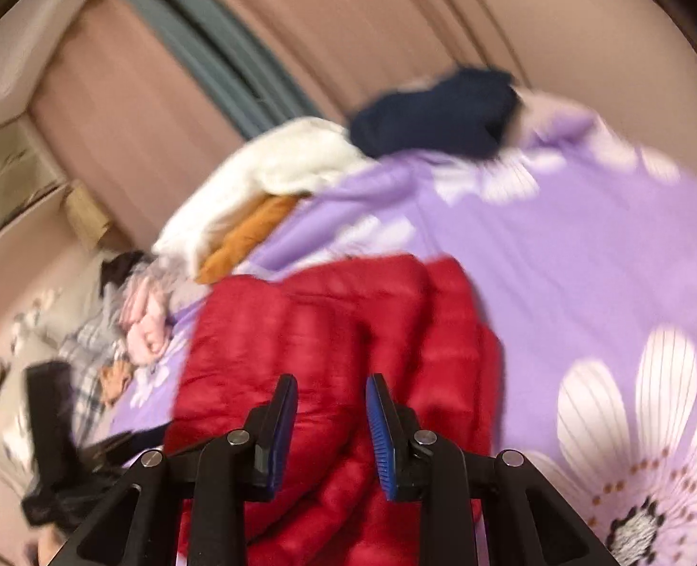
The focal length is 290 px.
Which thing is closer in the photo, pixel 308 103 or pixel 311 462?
pixel 311 462

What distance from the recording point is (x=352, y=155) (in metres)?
0.56

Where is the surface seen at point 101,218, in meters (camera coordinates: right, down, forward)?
(-1.406, -0.411, 1.225)

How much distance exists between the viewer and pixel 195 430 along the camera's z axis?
143 mm

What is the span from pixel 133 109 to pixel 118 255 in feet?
3.05

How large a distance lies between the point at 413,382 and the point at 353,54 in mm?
1293

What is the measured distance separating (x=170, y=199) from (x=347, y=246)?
136.1 centimetres

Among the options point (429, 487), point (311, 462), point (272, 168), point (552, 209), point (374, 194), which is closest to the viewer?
point (429, 487)

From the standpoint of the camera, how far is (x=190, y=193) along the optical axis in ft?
4.43

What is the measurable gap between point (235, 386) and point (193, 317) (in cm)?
64.6

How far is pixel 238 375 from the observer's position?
0.554 ft

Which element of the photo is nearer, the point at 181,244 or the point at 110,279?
the point at 181,244

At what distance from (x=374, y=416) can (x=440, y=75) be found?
1.36 metres

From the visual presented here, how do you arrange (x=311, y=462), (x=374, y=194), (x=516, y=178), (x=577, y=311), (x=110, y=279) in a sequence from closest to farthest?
(x=311, y=462), (x=577, y=311), (x=516, y=178), (x=374, y=194), (x=110, y=279)

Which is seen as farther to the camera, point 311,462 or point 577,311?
point 577,311

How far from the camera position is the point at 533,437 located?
0.14 m

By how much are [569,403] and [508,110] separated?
1.400 ft

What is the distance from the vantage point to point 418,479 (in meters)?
0.06

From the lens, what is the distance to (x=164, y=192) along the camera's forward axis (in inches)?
52.31

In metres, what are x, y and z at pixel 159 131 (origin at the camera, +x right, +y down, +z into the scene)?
(-0.932, -0.791, 1.121)

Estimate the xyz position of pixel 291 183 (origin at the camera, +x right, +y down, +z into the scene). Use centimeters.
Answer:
(-11.0, -19.8, 55.3)

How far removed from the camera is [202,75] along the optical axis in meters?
0.98

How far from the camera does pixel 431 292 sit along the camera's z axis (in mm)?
210
